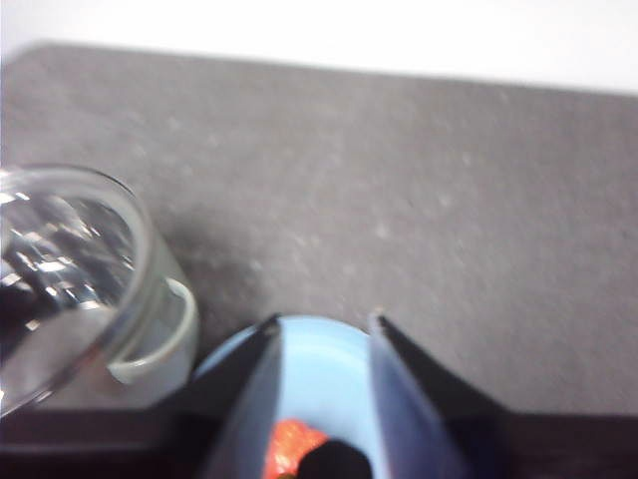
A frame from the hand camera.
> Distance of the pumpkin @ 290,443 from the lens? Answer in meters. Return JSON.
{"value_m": 0.300}
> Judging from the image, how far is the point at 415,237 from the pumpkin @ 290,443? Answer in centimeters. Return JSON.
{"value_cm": 26.8}
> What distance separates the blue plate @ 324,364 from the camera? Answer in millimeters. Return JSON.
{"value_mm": 398}
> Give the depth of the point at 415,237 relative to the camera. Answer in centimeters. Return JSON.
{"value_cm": 49.5}
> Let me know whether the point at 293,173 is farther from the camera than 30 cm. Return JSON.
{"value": true}
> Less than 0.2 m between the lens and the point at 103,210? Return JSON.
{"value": false}
